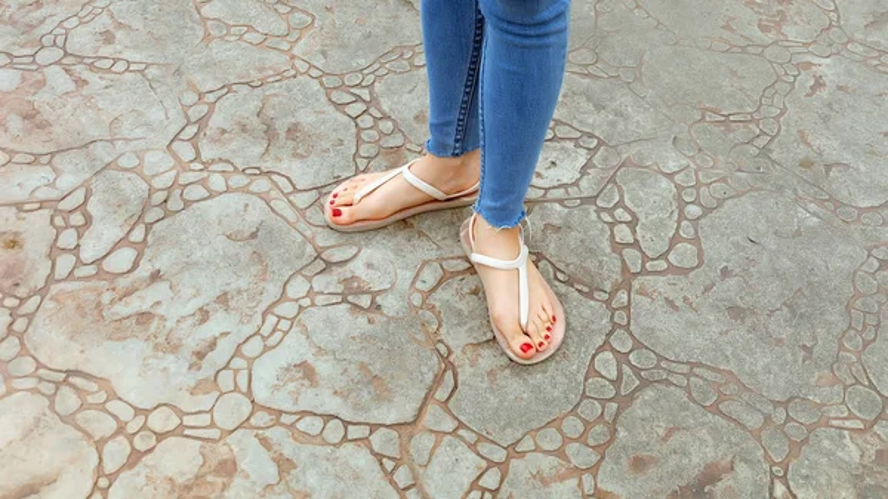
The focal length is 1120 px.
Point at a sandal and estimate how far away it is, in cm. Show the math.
Position in the image: (410, 211)
Edge pixels: (324, 216), (480, 185)
Span in the image = sqrt((480 - 324)^2 + (216 - 185)^2) = 159 px
Real span ≈ 22.5 cm
Distance = focal length * real span / span in the image = 1120 * 22.5 / 159 = 158.5 cm
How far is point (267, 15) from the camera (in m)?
1.909
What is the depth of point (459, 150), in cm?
150.5
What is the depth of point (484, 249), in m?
1.473
